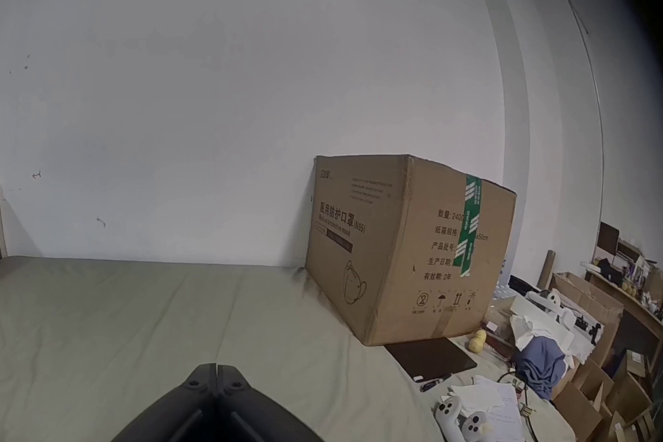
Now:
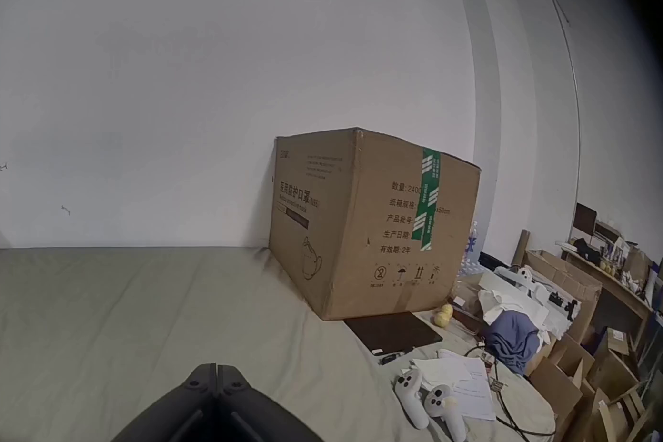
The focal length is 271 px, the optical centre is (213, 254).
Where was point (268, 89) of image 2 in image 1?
[309, 107]
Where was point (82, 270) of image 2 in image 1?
[119, 285]
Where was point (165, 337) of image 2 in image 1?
[212, 361]
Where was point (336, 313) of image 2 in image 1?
[378, 339]
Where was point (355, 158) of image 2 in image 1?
[405, 185]
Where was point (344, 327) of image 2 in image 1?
[386, 353]
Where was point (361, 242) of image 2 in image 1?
[407, 269]
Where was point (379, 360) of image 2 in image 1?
[420, 387]
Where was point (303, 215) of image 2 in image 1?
[346, 239]
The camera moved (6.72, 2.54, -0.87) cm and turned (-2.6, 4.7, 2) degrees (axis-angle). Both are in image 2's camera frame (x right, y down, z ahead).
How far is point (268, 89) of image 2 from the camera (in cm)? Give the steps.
Same point in image 1: (309, 107)
Lens distortion: too large to triangulate
Depth: about 99.8 cm
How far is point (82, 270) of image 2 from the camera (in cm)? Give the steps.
Same point in image 1: (119, 285)
Lens distortion: too large to triangulate
Depth: about 90.3 cm
